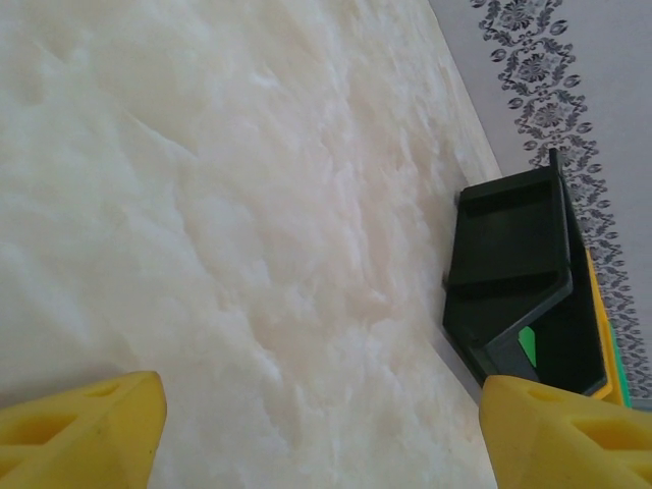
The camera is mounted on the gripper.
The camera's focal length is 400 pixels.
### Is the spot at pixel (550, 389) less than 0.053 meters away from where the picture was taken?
no

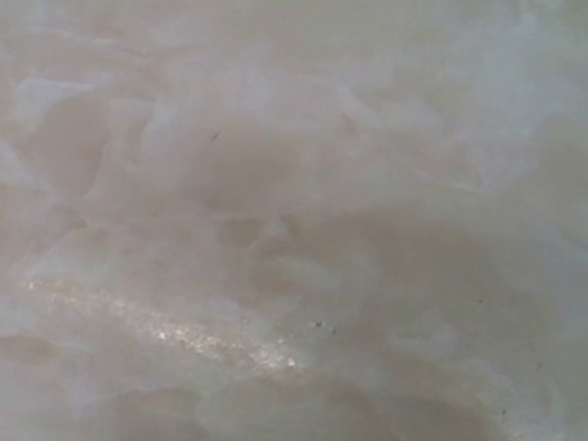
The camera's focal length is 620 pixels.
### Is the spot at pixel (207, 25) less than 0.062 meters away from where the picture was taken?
no

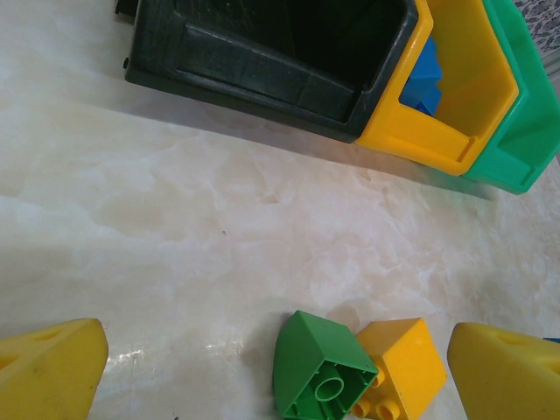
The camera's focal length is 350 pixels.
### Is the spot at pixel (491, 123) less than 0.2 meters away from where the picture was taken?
no

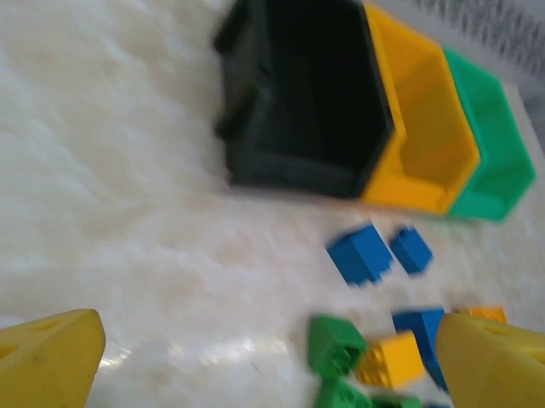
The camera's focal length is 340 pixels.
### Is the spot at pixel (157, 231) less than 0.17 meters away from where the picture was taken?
no

